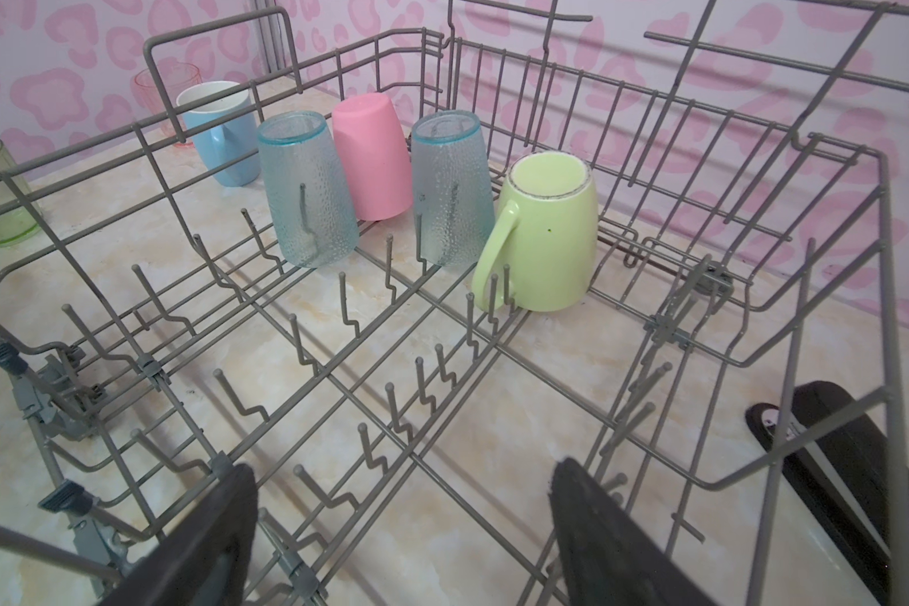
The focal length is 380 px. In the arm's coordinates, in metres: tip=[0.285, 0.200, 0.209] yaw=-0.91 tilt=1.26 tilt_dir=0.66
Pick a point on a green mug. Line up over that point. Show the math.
Green mug: at (547, 221)
Spot straight below the gripper: (397, 603)
Gap right in the image ~ 0.108 m
Gap up in the image ~ 0.187 m
Image right, in the arm's axes = (cos(yaw), sin(yaw)) = (cos(-0.91), sin(-0.91)) = (0.614, -0.790)
Image up, in the arm's axes = (-sin(yaw), cos(yaw)) = (0.790, 0.614)
Move = gap right * image right + gap up * image up = 0.108 * (0.614, -0.790) + 0.187 * (0.790, 0.614) = (0.214, 0.029) m
Target = tip + move = (0.285, 0.200) + (0.214, 0.029) = (0.499, 0.229) m
Length of the move = sqrt(0.214**2 + 0.029**2) = 0.216 m
Lined up already (within 0.02 m)? 0.216 >= 0.02, so no
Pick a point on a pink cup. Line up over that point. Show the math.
Pink cup: at (371, 146)
Spot straight below the gripper: (397, 603)
Gap right in the image ~ -0.026 m
Gap up in the image ~ 0.312 m
Image right, in the arm's axes = (cos(yaw), sin(yaw)) = (cos(-0.91), sin(-0.91)) = (0.614, -0.790)
Image up, in the arm's axes = (-sin(yaw), cos(yaw)) = (0.790, 0.614)
Move = gap right * image right + gap up * image up = -0.026 * (0.614, -0.790) + 0.312 * (0.790, 0.614) = (0.231, 0.212) m
Target = tip + move = (0.285, 0.200) + (0.231, 0.212) = (0.516, 0.412) m
Length of the move = sqrt(0.231**2 + 0.212**2) = 0.314 m
Lined up already (within 0.02 m)? 0.314 >= 0.02, so no
